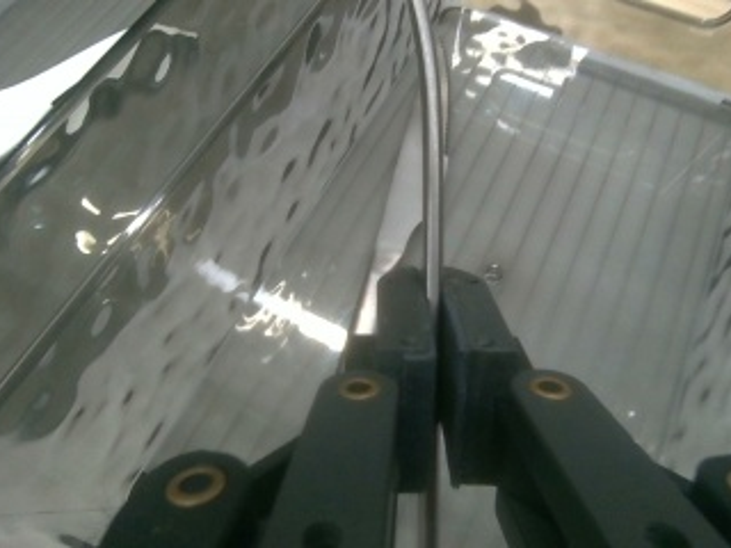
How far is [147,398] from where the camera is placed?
0.468 feet

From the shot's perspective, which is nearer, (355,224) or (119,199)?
(119,199)

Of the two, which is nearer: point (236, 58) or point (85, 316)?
point (85, 316)

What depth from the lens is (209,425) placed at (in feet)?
0.544

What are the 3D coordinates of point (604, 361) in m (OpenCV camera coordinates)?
(0.084, 0.031, 0.172)

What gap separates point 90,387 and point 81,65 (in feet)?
0.511

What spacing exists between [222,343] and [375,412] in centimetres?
12.5

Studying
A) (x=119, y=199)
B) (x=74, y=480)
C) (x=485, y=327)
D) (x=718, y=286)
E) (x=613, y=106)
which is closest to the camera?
(x=485, y=327)

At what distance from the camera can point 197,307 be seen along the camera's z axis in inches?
5.84

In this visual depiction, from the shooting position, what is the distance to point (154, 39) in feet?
0.462

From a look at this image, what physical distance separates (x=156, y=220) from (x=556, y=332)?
0.445ft

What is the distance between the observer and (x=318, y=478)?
5.3cm

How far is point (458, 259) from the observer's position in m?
0.188

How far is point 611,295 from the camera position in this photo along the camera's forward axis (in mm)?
182

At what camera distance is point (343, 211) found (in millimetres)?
197

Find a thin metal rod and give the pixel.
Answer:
[428,147]

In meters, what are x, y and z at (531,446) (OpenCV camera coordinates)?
(0.021, 0.021, 0.061)

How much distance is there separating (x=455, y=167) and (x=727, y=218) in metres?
0.111
